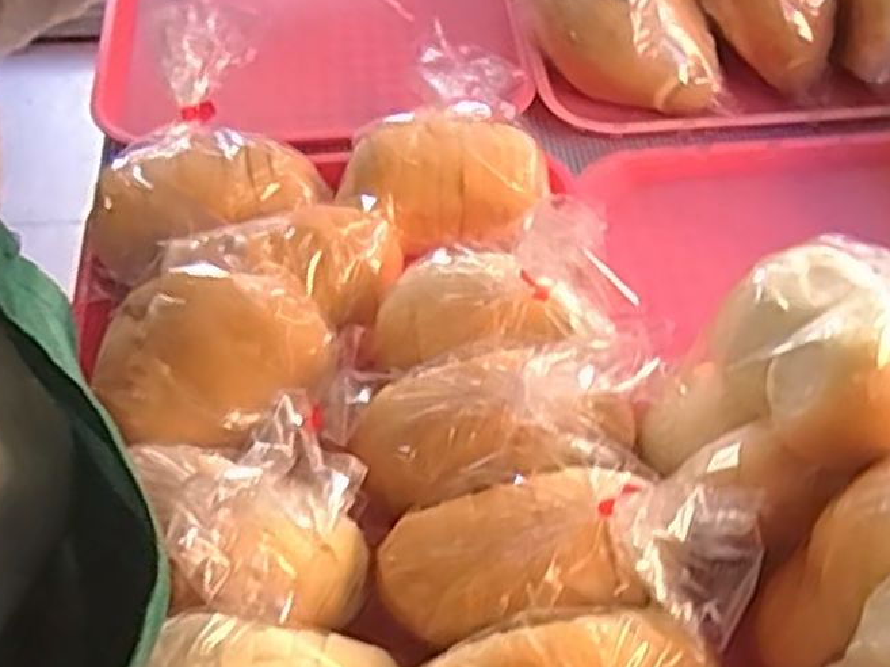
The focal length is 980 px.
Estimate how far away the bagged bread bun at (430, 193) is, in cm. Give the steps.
Endpoints: (340, 185), (550, 183)
Real span ≈ 12.7 cm
Apparent span = √((550 - 340)² + (185 - 183)²) = 210 px
Distance from the camera = focal length · real span / apparent span = 980 · 12.7 / 210 = 59.3 cm
